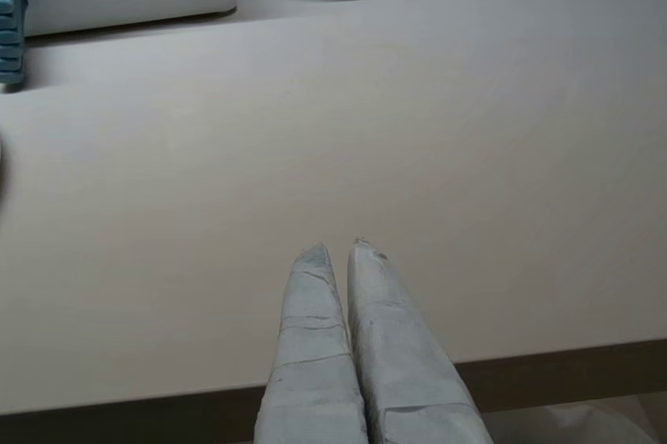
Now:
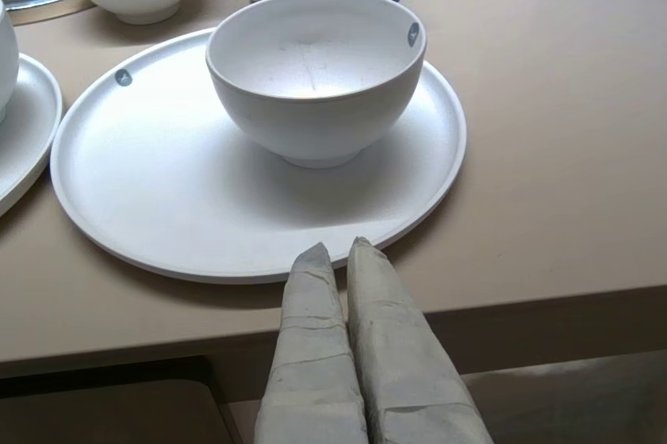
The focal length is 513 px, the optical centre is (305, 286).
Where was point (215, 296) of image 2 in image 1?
out of view
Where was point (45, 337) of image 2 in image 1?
out of view
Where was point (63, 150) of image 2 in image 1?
out of view
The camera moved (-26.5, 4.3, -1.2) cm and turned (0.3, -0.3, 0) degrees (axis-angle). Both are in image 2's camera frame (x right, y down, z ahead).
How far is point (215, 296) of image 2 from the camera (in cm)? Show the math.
Same point in image 1: out of view, so can't triangulate
Depth by eye ≈ 22.7 cm
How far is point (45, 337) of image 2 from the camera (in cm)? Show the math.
Same point in image 1: out of view, so can't triangulate
Depth by eye ≈ 22.0 cm
